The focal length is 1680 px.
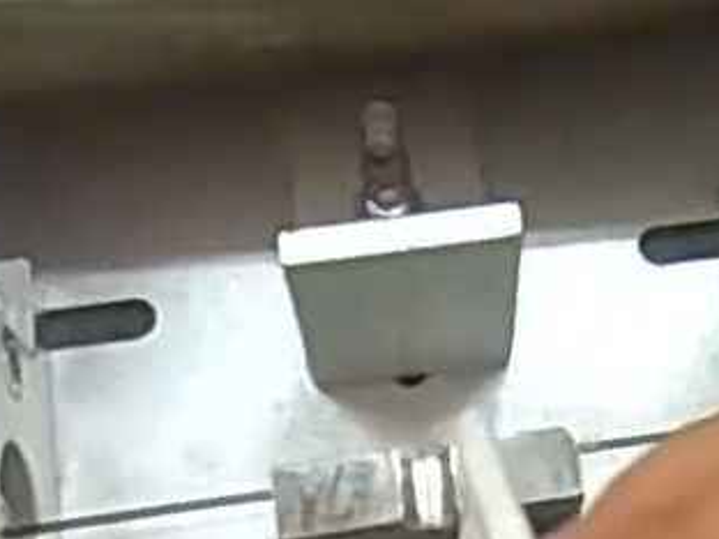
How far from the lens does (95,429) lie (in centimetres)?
31.3

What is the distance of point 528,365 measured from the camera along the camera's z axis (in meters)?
0.31

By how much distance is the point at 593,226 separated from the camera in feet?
1.05

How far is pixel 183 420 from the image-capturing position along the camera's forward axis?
312 millimetres

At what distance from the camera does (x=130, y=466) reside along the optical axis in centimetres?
30.9

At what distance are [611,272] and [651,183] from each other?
20mm

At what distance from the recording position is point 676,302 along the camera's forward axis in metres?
0.32

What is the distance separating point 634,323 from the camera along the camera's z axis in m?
0.32

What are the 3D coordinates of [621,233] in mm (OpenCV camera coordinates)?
(50, -7, 320)

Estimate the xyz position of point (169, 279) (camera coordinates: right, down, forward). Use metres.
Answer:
(-0.036, 0.002, 0.320)

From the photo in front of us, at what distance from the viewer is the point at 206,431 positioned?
0.31 m

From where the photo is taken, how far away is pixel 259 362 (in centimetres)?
31.4

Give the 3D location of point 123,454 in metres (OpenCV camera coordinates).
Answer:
(-0.042, 0.033, 0.310)
